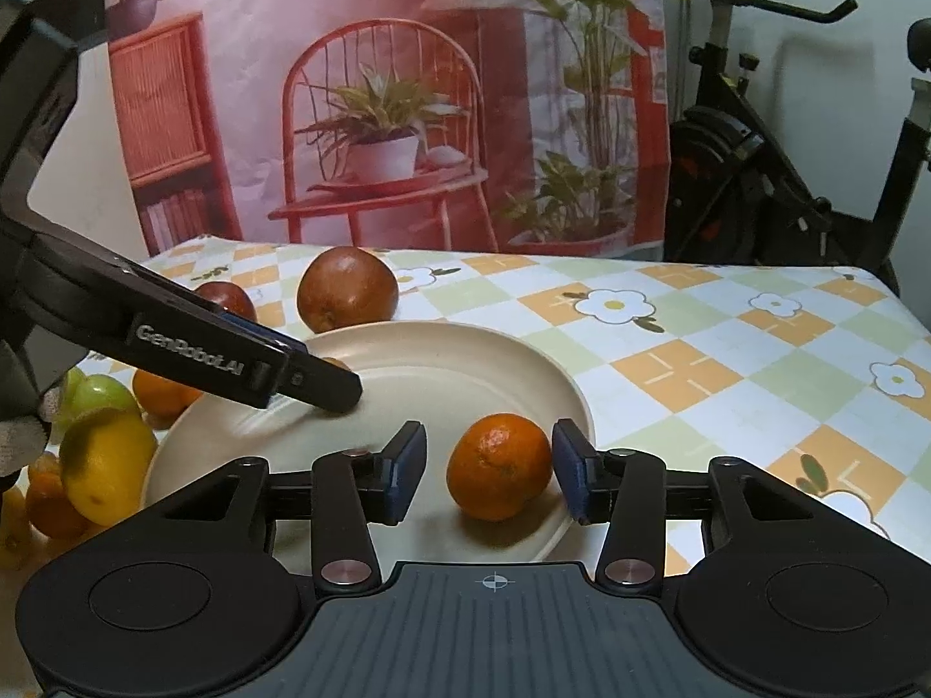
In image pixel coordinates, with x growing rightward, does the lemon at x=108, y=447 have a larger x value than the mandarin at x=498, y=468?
no
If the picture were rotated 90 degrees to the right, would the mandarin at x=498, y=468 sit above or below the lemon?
below
